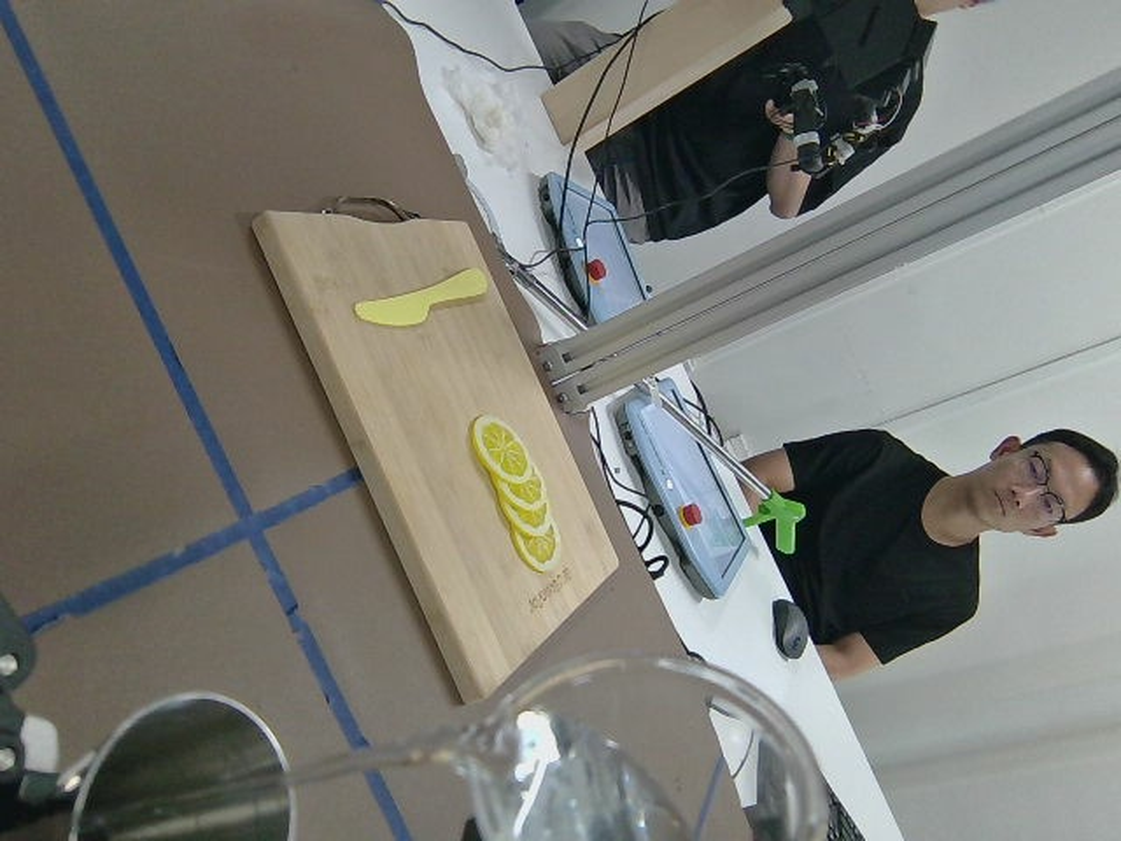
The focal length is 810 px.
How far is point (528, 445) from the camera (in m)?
0.648
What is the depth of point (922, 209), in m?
0.587
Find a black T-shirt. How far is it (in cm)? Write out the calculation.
Pixel: (866, 573)
Edges: (823, 438), (919, 643)
Size in the image = √((919 − 823)² + (643 − 438)²) = 226 px
True size ≈ 45.5 cm
Distance from the camera = focal length × true size / size in the image = 810 × 45.5 / 226 = 163.1 cm
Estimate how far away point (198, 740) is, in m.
0.185
